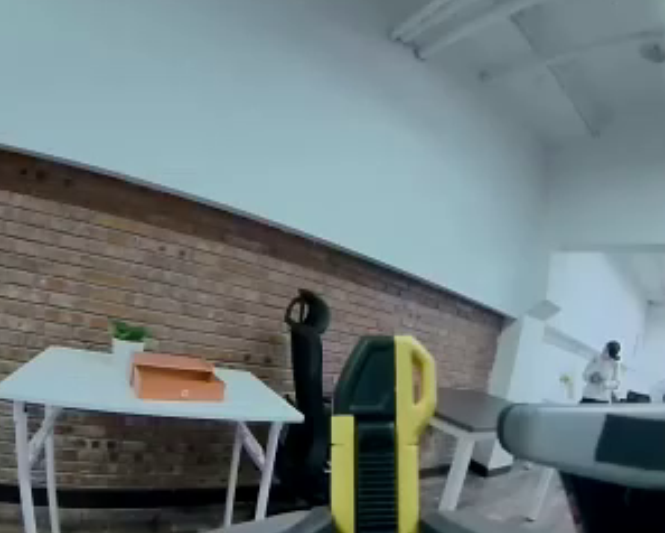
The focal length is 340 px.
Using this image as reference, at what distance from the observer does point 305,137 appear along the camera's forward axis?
1699mm

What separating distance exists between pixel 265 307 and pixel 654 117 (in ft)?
11.226

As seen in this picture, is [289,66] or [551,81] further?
[551,81]

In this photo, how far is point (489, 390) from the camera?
263.5 cm

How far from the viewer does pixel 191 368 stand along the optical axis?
1007mm

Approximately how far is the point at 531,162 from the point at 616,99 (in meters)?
0.940

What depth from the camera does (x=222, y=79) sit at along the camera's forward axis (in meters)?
1.492

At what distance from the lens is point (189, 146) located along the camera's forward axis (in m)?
1.418

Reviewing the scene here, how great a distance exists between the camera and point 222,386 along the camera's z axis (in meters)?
0.934

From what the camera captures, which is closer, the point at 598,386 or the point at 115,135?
the point at 115,135

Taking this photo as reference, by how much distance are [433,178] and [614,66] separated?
5.791 ft

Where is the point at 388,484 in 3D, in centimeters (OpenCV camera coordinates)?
(1.7, 7.1, 9.4)

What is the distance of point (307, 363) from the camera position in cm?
123.6

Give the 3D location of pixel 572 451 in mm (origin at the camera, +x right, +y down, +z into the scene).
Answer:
(93, 69, 98)

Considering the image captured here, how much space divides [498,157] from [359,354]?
289.1cm

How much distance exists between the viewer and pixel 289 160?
1.650 m

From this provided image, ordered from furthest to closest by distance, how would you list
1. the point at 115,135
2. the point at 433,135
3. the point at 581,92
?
1. the point at 581,92
2. the point at 433,135
3. the point at 115,135

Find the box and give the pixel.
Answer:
(178,375)
